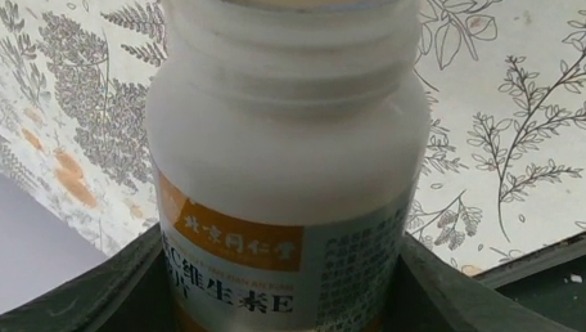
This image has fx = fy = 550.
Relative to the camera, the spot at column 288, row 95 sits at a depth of 7.5 cm.
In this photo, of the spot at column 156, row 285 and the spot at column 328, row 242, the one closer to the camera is the spot at column 328, row 242.
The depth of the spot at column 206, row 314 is 10.5 cm.
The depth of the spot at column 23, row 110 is 40.7 cm.
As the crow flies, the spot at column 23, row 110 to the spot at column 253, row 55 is 38.9 cm.
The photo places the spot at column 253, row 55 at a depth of 7.2 cm.
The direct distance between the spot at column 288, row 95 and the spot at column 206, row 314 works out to 5.1 cm.
